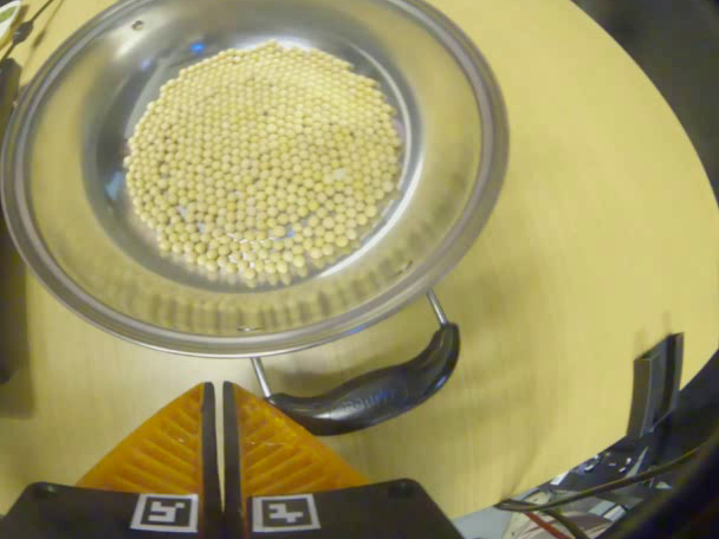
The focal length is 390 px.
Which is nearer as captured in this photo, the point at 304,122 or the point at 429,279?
the point at 429,279

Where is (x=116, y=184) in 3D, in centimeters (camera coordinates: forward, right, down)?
(20.2, -15.4, -6.2)

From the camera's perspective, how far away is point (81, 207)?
173 mm

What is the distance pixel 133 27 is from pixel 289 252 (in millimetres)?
209

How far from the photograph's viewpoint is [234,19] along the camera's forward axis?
20.7cm

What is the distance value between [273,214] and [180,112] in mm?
110

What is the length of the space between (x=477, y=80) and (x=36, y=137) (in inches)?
10.13

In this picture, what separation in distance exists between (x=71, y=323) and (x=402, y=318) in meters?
0.207

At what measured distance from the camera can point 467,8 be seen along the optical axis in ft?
0.965

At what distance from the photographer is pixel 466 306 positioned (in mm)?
220

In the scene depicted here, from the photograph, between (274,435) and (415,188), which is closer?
(274,435)

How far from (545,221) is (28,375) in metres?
0.373

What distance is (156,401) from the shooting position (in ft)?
0.615

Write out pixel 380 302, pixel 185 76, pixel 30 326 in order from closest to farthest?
pixel 380 302, pixel 30 326, pixel 185 76

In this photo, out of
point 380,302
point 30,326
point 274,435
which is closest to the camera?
point 274,435

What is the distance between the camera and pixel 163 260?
0.646ft

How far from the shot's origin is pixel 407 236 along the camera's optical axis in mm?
203

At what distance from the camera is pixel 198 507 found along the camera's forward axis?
6.1 cm

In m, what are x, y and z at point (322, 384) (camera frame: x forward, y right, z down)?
(0.202, -0.017, 0.072)

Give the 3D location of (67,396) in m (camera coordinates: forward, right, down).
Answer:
(0.178, -0.176, 0.102)

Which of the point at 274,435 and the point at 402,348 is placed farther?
the point at 402,348

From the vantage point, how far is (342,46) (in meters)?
0.227

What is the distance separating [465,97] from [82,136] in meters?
0.239
